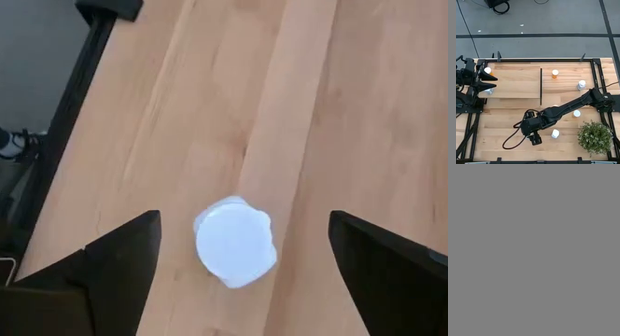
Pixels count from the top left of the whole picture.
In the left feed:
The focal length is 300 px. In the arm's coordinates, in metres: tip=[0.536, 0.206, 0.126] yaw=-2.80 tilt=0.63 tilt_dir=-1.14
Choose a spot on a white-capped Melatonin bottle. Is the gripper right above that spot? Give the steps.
White-capped Melatonin bottle: pixel (236, 245)
Going straight down, the gripper lands at: (246, 230)
Error right in the picture ~ -0.006 m
Error up in the picture ~ -0.007 m
Picture right, in the arm's axes = (cos(yaw), sin(yaw)) = (cos(-2.80), sin(-2.80)) = (-0.942, -0.335)
Picture up, in the arm's axes = (-sin(yaw), cos(yaw)) = (0.335, -0.942)
Move = error right * picture right + error up * picture up = -0.006 * (-0.942, -0.335) + (-0.007) * (0.335, -0.942) = (0.003, 0.009) m
Goal = tip + move = (0.536, 0.206) + (0.003, 0.009) = (0.539, 0.215) m
Distance to move = sqrt(0.003**2 + 0.009**2) = 0.009 m
Lined up (within 0.02 m)? 0.009 < 0.02, so yes
